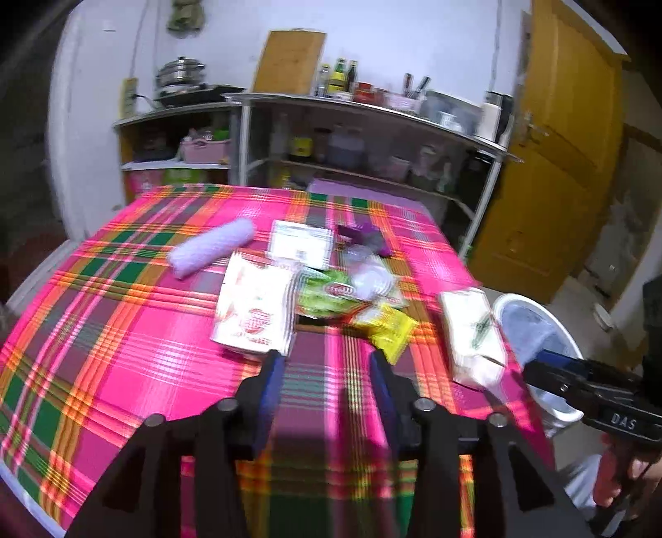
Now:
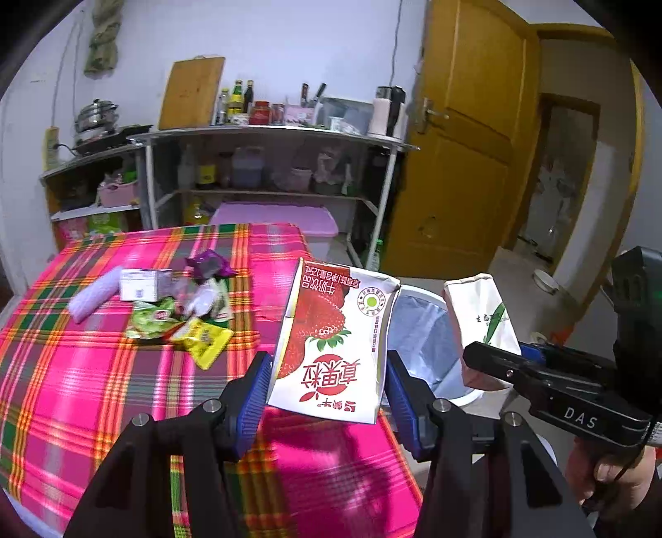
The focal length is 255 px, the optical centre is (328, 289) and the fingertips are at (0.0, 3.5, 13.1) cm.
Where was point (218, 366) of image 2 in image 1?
[404, 361]
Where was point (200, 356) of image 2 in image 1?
[389, 347]
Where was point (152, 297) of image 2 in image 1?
[321, 263]
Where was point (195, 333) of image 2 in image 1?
[387, 319]
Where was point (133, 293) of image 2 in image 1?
[292, 253]
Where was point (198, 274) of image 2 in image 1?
[353, 247]
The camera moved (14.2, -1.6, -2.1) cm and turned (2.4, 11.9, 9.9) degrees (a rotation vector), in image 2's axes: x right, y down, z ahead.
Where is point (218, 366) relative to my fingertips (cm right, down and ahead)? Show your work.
In image 1: (404, 361)
Lens distortion: too large to triangulate
Depth by eye ~ 23.1 cm
Right of the camera ~ -11.1 cm
Down from the camera ~ 7.7 cm
From the fingertips = (right, down, depth) - fingertips = (-11.1, 7.7, 23.1) - (0.0, 3.5, 13.1) = (-11.1, 4.2, 10.0) cm
Would closing now pinch that exact spot? no
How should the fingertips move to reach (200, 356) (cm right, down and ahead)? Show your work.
In image 1: (389, 347)
Lens distortion: too large to triangulate
Depth by eye ~ 22.5 cm
Right of the camera ~ -12.7 cm
Down from the camera ~ 6.7 cm
From the fingertips = (right, down, depth) - fingertips = (-12.7, 6.7, 22.5) - (0.0, 3.5, 13.1) = (-12.7, 3.2, 9.4) cm
Would closing now pinch that exact spot? no
